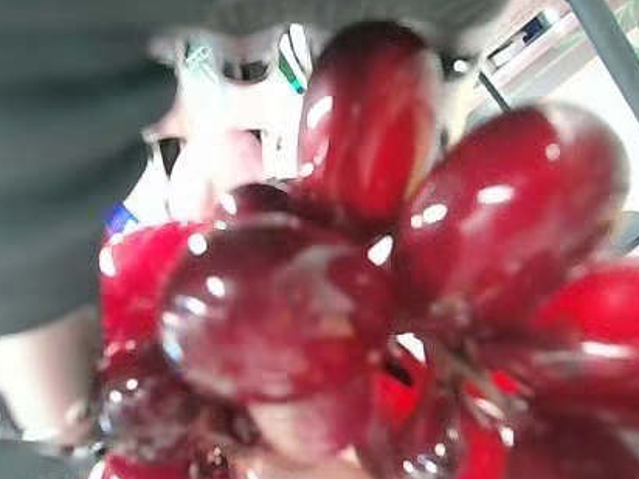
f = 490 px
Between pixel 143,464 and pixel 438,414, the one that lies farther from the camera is pixel 143,464.
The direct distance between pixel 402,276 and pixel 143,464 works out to 2.9 inches.
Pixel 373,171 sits 3.6 inches from the camera.
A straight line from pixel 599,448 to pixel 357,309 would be 1.6 inches long.
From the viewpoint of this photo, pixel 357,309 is 3.5 inches away.
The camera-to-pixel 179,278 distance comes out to 3.4 inches.
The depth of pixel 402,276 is 3.4 inches.
